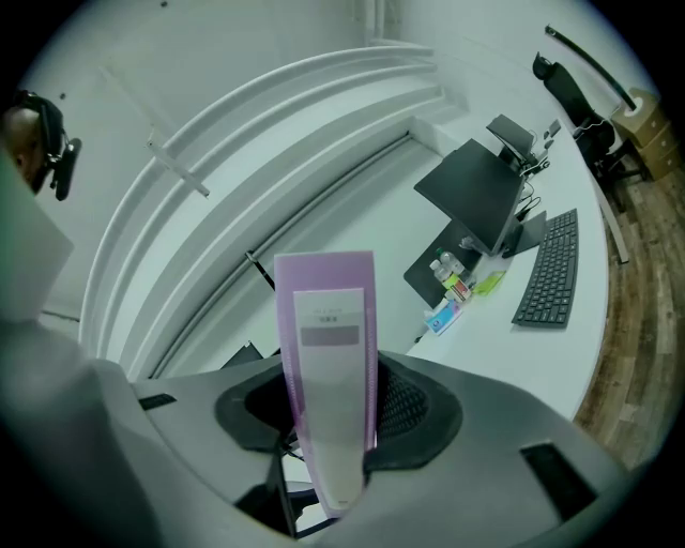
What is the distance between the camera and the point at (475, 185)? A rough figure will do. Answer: 43 cm
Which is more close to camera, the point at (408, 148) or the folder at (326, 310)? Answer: The folder at (326, 310)
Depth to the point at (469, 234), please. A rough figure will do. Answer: 40 cm
